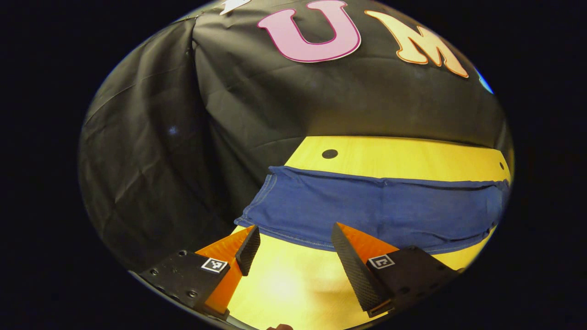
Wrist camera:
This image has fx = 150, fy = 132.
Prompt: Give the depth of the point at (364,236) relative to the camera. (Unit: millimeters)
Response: Approximately 98 millimeters

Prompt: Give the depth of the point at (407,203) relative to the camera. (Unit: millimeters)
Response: Approximately 202 millimeters

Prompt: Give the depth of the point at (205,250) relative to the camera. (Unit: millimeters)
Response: Approximately 77 millimeters

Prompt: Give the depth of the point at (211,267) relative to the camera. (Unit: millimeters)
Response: Approximately 53 millimeters

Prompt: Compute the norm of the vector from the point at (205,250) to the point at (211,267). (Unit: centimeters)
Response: Approximately 3.1 centimeters

